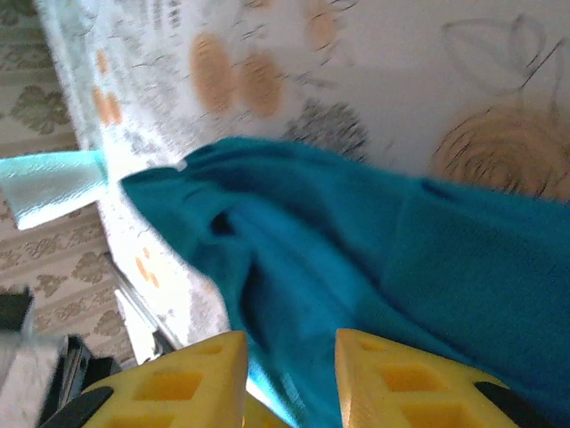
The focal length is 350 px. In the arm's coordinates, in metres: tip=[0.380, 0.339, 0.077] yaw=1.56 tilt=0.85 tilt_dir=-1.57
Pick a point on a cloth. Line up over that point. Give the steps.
Cloth: pixel (46, 186)
Where the gripper would land: (347, 306)
Offset right in the image ≈ -0.375 m
Offset up in the image ≈ -0.056 m (as if seen from straight overhead; perspective puts the point's pixel above the landing spot)
Image right, in the arm's axes = (cos(yaw), sin(yaw)) = (cos(1.56), sin(1.56)) = (0.011, 1.000)
Image up, in the arm's axes = (-sin(yaw), cos(yaw)) = (-1.000, 0.011)
Move = offset right * image right + offset up * image up = -0.375 * (0.011, 1.000) + (-0.056) * (-1.000, 0.011) = (0.052, -0.376) m
New position = tip + move = (0.380, 0.339) + (0.052, -0.376) = (0.432, -0.037) m
Distance to move = sqrt(0.052^2 + (-0.376)^2) = 0.380 m
Lined up before moving (within 0.02 m)? 0.380 >= 0.02, so no
